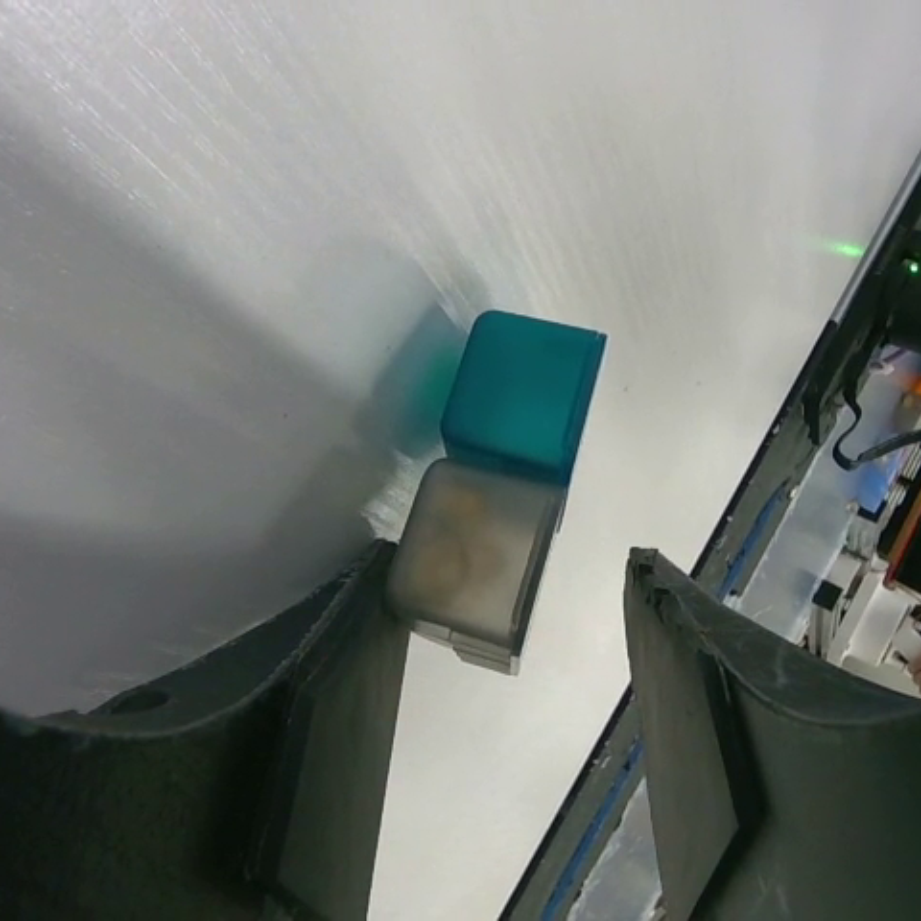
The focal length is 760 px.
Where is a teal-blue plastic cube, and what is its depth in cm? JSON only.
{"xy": [524, 382], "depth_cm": 11.9}
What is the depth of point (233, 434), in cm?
10.8
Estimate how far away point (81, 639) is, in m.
0.101
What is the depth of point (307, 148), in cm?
9.9
